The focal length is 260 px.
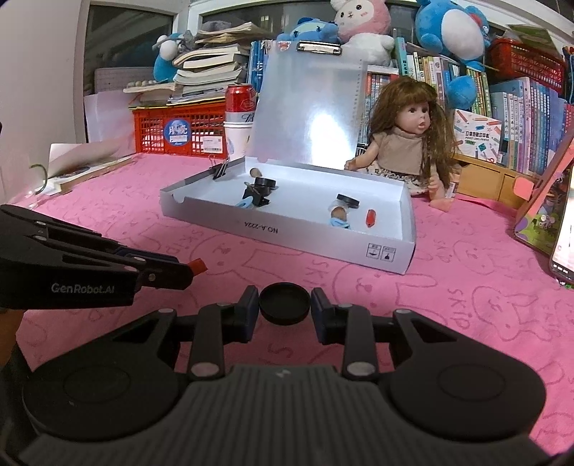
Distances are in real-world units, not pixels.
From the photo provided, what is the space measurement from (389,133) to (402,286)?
0.34m

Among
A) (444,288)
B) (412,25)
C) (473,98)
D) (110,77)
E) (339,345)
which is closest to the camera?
(339,345)

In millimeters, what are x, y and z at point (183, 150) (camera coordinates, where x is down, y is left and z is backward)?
(-217, 281, -692)

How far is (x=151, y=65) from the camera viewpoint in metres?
0.72

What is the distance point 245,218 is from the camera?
0.923ft

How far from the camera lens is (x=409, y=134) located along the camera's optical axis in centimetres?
43.2

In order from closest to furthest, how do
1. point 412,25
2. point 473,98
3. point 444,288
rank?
point 444,288 < point 473,98 < point 412,25

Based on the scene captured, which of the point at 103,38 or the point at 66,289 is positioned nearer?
the point at 66,289

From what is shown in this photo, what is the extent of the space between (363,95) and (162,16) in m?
0.81

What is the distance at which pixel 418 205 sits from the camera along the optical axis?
0.43 metres

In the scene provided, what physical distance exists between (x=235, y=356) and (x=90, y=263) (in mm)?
106

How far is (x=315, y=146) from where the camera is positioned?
529mm

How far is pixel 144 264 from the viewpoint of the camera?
0.14 m

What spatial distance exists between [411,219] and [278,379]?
281 mm

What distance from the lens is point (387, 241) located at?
0.760 feet

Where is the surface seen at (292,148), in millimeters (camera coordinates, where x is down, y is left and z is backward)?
(-166, -19, -540)

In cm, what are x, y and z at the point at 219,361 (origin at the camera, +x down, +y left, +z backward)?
(3.3, 1.6, -6.0)

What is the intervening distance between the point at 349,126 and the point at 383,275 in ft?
1.22

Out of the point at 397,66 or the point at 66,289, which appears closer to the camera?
the point at 66,289

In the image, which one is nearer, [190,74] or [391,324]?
[391,324]

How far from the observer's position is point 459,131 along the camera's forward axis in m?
0.45

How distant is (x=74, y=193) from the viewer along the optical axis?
0.41 metres

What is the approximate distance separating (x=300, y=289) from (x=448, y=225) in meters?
0.32
